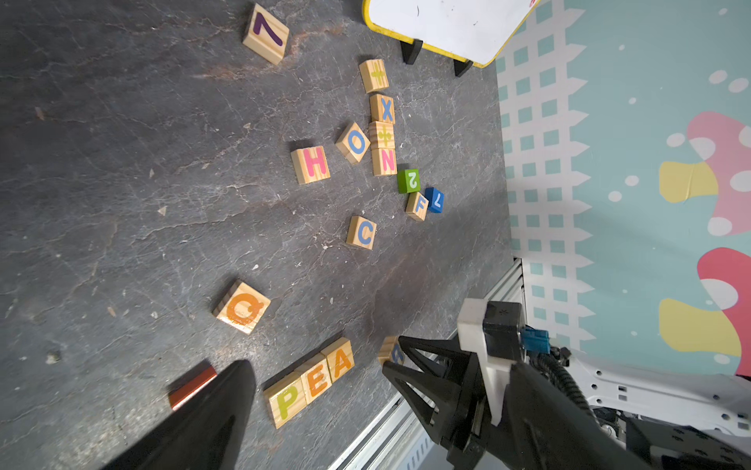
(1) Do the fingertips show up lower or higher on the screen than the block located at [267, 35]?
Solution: In the photo, the fingertips appear lower than the block located at [267, 35].
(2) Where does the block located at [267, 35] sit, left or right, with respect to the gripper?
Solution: The answer is left.
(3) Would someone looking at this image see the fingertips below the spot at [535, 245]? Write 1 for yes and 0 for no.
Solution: 1.
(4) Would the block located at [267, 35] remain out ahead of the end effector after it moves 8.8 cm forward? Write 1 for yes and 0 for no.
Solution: 1
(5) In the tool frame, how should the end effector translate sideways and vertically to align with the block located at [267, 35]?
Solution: Go 9.4 cm to the left and 12.5 cm up.
